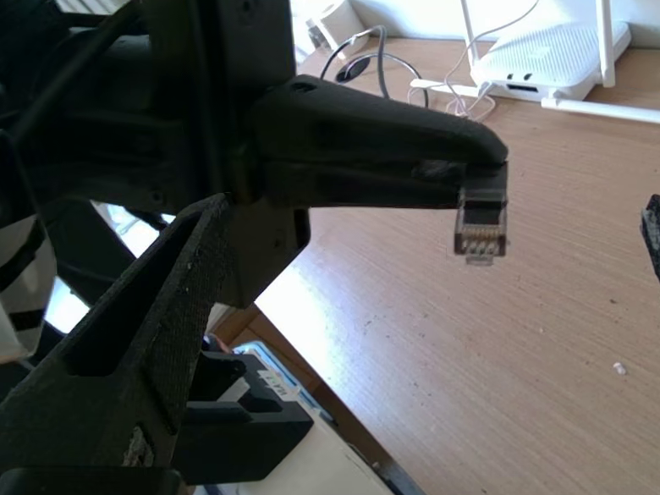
Of point (158, 19) and point (206, 288), the one farther from the camera is point (158, 19).
The picture puts point (605, 217) at a depth of 50.2 cm.
Point (305, 174) lies at roughly 17.9 cm from the camera.
The estimated depth of point (26, 76) from the camera is 19.3 cm.
Between point (174, 156) and point (206, 288), the distance is 8.2 cm.
The camera sees point (178, 66) at a depth of 16.8 cm.
